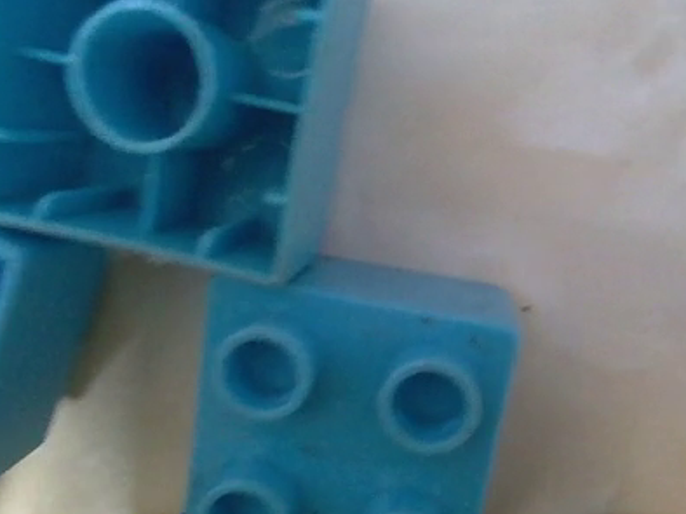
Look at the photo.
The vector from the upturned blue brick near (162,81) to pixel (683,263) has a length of 64 mm.
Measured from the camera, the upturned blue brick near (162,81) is 78 mm away.
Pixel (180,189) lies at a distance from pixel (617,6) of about 53 mm.
